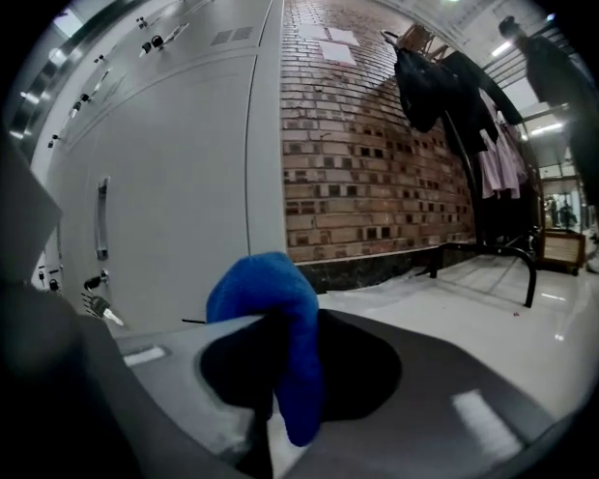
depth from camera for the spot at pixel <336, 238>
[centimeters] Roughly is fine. 57 centimeters
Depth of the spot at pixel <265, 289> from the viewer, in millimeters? 88 millimeters
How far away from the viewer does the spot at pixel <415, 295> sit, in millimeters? 408 millimeters
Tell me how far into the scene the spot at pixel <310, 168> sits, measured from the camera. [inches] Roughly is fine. 21 inches
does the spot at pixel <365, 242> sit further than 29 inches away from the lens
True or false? false
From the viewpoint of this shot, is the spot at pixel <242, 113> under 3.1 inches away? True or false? false
